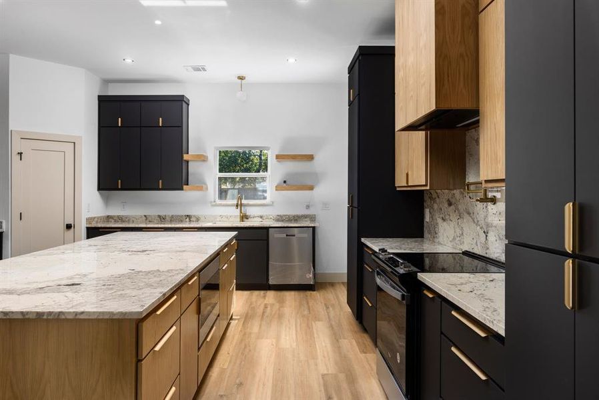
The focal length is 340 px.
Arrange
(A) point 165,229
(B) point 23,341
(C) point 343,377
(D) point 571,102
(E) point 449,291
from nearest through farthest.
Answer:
(D) point 571,102
(B) point 23,341
(E) point 449,291
(C) point 343,377
(A) point 165,229

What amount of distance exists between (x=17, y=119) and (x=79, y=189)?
3.52 feet

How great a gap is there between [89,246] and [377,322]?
2.23 metres

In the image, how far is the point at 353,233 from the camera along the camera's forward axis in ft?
11.2

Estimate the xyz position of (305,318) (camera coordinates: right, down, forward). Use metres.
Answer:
(0.07, 1.28, 3.63)

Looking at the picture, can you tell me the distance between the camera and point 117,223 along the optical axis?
496 centimetres

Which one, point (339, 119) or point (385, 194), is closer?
point (385, 194)

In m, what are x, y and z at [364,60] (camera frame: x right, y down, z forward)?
(0.60, -1.30, 3.12)

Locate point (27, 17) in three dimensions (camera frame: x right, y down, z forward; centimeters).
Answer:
(-266, -179, 328)

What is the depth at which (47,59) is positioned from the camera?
4.29 meters

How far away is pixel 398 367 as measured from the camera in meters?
1.97

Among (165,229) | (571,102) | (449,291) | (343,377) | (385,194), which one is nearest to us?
(571,102)

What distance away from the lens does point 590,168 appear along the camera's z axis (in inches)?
27.9

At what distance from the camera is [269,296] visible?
173 inches

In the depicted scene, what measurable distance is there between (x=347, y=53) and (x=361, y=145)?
1.56 metres

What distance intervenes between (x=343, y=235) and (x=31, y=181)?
168 inches

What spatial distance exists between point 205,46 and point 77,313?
3.47 metres

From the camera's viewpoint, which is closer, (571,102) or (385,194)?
(571,102)

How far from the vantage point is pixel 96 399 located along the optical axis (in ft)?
3.92

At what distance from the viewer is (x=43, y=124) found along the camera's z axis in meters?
4.34

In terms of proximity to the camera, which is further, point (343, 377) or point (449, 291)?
point (343, 377)

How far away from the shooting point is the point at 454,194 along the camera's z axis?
8.85 ft

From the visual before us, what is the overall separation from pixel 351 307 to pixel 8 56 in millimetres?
5066
